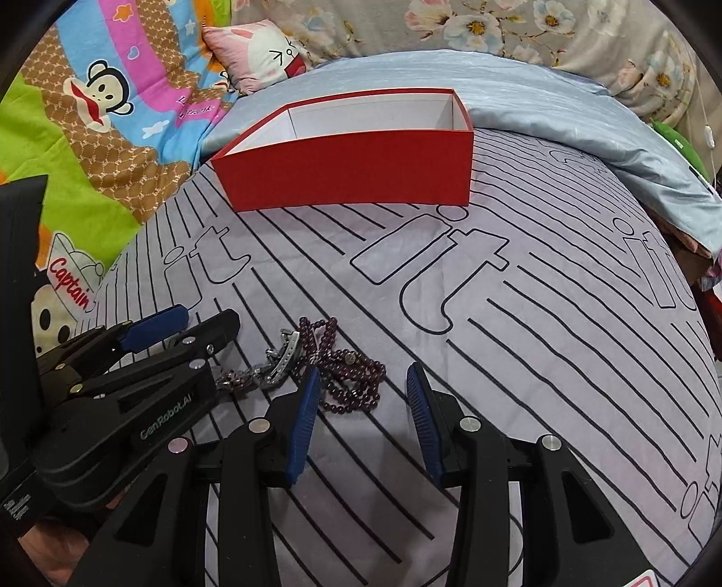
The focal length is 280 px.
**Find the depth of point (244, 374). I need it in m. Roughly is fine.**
About 0.14 meters.

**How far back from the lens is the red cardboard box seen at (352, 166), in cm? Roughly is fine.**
About 20 centimeters.

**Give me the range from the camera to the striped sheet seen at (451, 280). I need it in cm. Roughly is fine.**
About 17 centimeters.

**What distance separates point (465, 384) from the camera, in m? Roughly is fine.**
About 0.13 meters.

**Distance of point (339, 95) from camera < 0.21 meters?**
Nope.

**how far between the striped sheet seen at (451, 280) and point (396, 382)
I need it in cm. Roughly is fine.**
About 7 centimeters.

